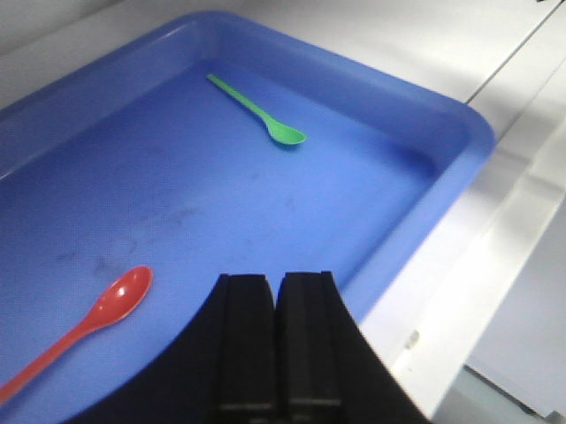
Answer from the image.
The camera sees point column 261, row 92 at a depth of 32.7 centimeters.
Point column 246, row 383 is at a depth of 7.5 centimeters.
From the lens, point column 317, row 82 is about 30.6 centimeters away.
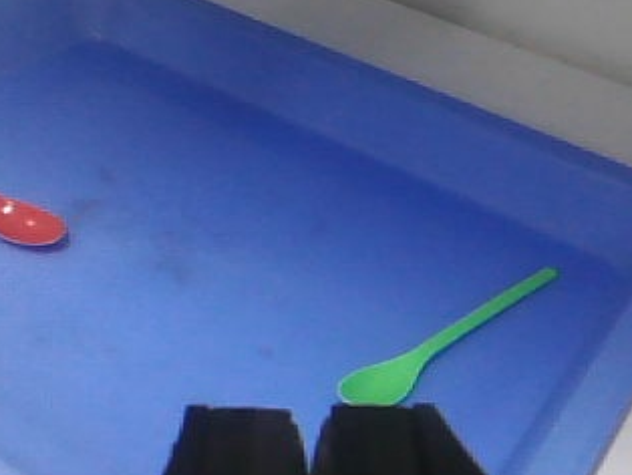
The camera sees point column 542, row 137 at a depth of 39.3 centimeters.
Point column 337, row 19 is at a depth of 53.4 centimeters.
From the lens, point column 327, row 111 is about 42.7 centimeters away.
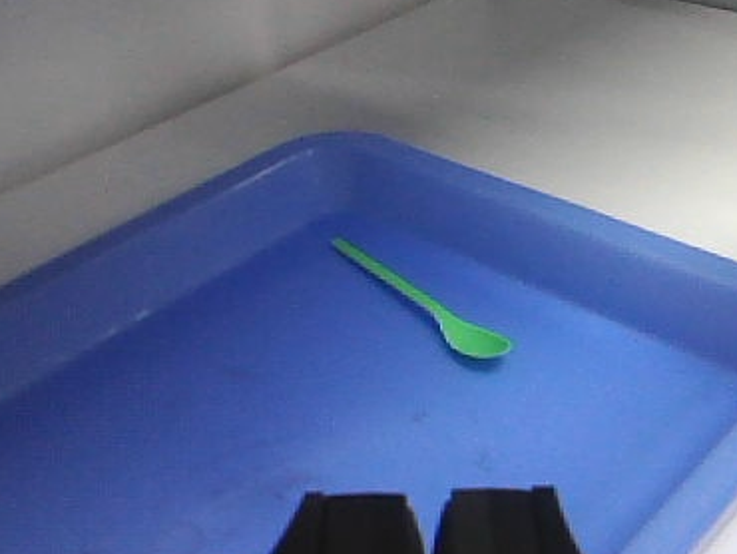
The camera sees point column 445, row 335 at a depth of 36.0 centimeters.
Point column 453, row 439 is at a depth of 31.5 centimeters.
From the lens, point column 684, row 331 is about 33.4 centimeters away.
